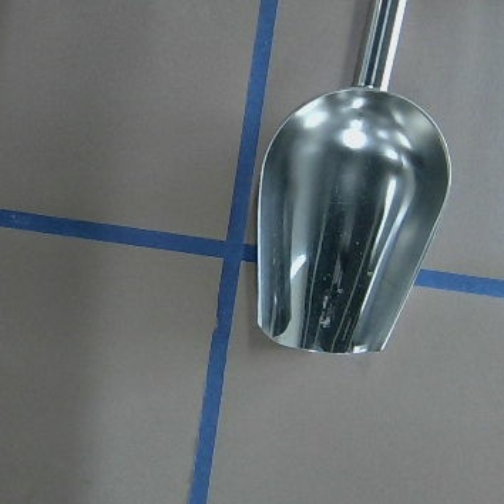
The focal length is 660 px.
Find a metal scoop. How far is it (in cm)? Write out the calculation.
Position in the image: (353, 218)
Edges: (299, 107), (449, 157)
Apparent size = √((449 - 299)² + (157 - 107)²) = 158 px
Physical size ≈ 8.3 cm
Depth = focal length × physical size / apparent size = 660 × 8.3 / 158 = 34.7 cm
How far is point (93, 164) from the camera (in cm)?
37.7
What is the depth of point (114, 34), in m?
0.380
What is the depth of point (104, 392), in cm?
37.2
